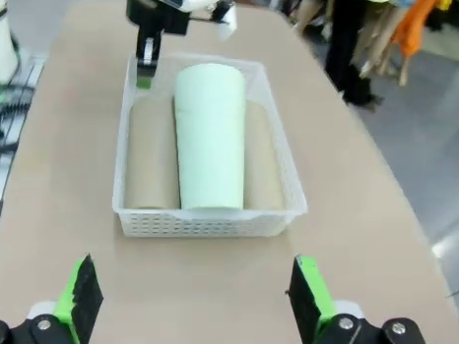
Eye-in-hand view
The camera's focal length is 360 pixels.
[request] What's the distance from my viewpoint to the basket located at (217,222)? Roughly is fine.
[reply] 0.38 meters
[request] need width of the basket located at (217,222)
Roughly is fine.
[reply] 0.21 meters
